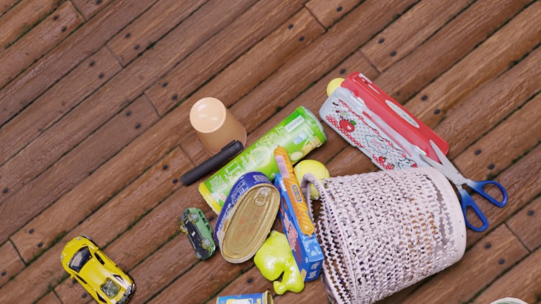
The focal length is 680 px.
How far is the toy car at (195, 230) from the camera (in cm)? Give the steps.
Edges: (185, 209), (211, 256)
Physical size across the view ≈ 8.9 cm
Apparent size = √((211 − 185)² + (256 − 209)²) = 54 px
Depth = focal length × physical size ÷ apparent size = 680 × 8.9 ÷ 54 = 112.1 cm
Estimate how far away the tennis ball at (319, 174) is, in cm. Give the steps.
Edges: (295, 165), (319, 198)
Physical size across the view ≈ 6.7 cm
Apparent size = √((319 − 295)² + (198 − 165)²) = 41 px
Depth = focal length × physical size ÷ apparent size = 680 × 6.7 ÷ 41 = 111.1 cm
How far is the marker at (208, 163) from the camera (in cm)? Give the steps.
Edges: (182, 184), (242, 142)
Physical size across the view ≈ 12.1 cm
Apparent size = √((242 − 182)² + (184 − 142)²) = 73 px
Depth = focal length × physical size ÷ apparent size = 680 × 12.1 ÷ 73 = 112.7 cm
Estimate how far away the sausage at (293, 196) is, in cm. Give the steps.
Edges: (277, 146), (311, 235)
Physical size across the view ≈ 14.4 cm
Apparent size = √((311 − 277)² + (235 − 146)²) = 95 px
Depth = focal length × physical size ÷ apparent size = 680 × 14.4 ÷ 95 = 103.1 cm
